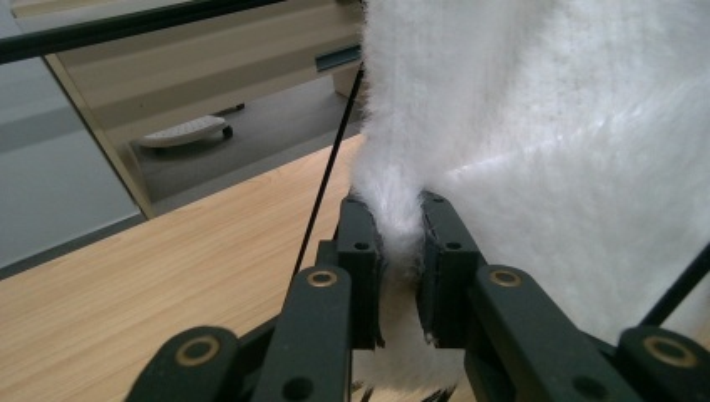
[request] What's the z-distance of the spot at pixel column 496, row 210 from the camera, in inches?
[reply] around 4.8 inches
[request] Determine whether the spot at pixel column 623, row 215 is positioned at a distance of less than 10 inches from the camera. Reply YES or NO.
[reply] YES
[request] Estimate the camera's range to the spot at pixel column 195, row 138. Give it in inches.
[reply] around 66.4 inches
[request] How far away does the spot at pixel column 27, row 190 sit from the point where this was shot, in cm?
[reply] around 106.2 centimeters
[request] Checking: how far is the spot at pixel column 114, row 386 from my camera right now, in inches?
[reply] around 9.8 inches
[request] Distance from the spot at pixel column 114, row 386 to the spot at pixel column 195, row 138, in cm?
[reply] around 160.6 centimeters
